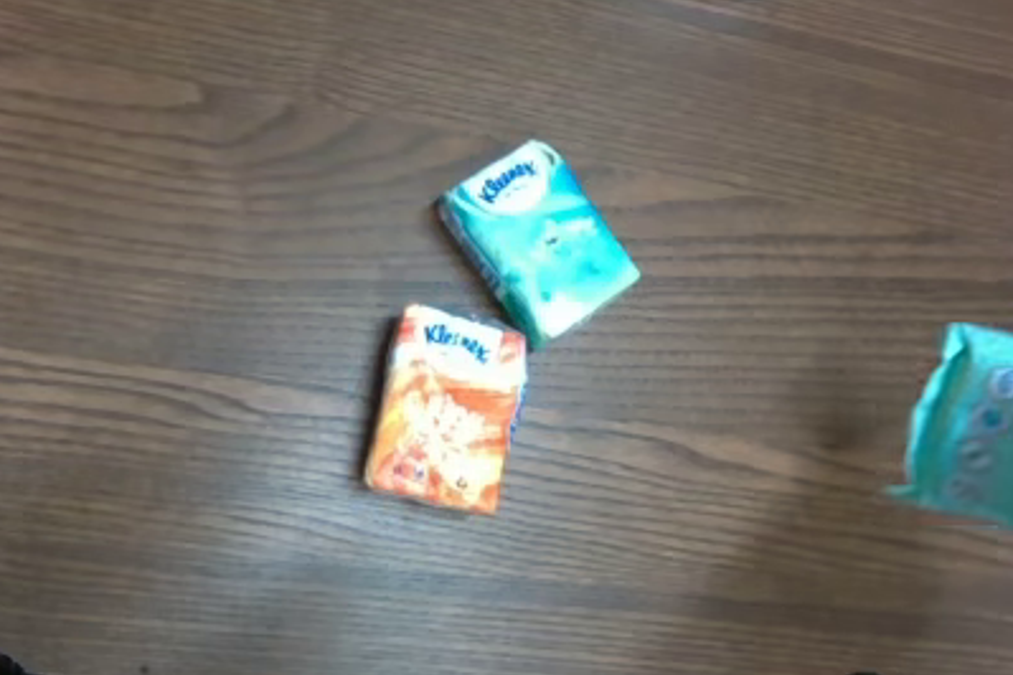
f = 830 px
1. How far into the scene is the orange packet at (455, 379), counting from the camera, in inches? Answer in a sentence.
The estimated depth of the orange packet at (455, 379) from the camera is 12.6 in.
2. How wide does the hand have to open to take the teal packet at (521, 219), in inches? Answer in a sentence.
The width across the teal packet at (521, 219) works out to 2.2 in.
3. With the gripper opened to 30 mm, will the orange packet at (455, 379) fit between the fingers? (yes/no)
No.
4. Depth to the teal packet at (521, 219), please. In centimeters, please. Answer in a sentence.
The teal packet at (521, 219) sits 33.7 cm from the camera.
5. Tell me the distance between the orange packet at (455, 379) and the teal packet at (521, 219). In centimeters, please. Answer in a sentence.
The 3D distance between the orange packet at (455, 379) and the teal packet at (521, 219) comes to 7.4 cm.
